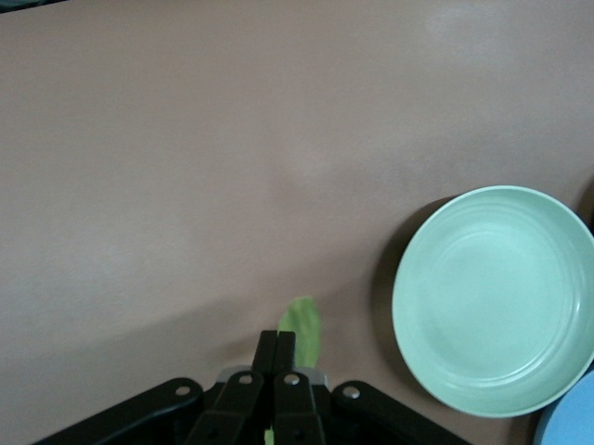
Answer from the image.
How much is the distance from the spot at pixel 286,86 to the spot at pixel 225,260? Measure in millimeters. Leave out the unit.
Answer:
157
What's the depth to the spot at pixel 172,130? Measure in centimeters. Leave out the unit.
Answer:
29.7
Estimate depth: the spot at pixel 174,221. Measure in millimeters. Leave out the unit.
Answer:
298
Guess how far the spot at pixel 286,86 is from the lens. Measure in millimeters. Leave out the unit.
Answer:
307
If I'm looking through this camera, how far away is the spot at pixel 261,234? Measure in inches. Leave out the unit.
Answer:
12.0
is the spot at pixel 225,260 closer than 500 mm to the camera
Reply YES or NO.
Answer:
YES
